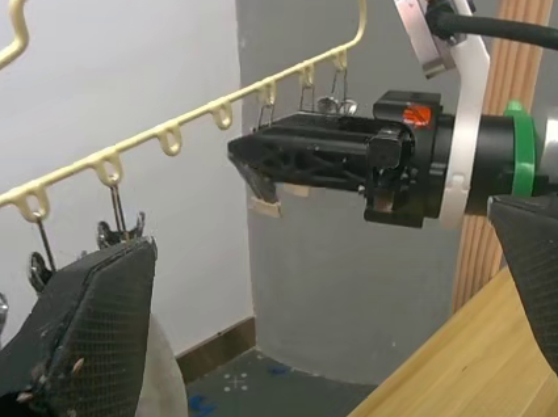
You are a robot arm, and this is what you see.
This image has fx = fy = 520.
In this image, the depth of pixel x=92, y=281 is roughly 7.8 centimeters.
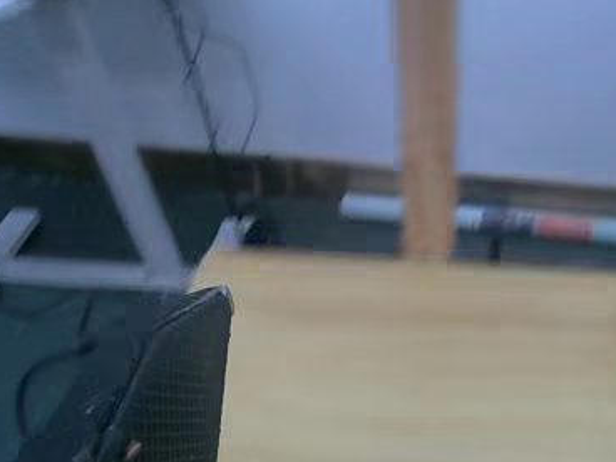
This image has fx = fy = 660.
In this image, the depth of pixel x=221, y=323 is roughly 10.7 centimeters.
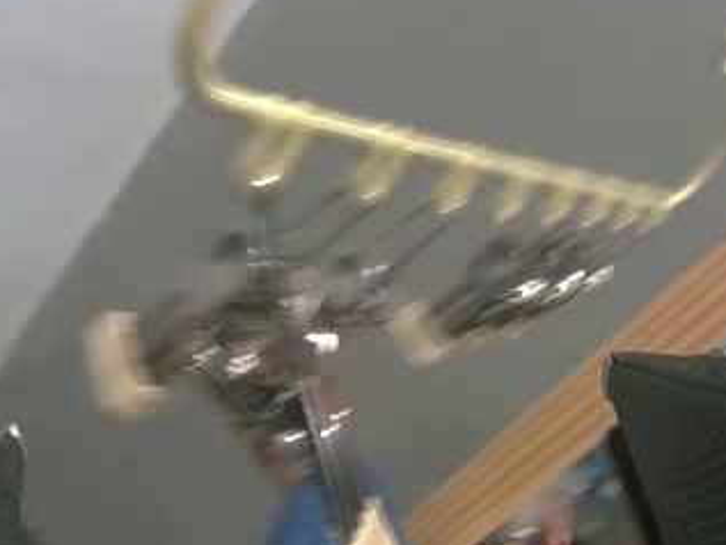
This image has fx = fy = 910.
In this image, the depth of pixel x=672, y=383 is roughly 10.0 centimeters.
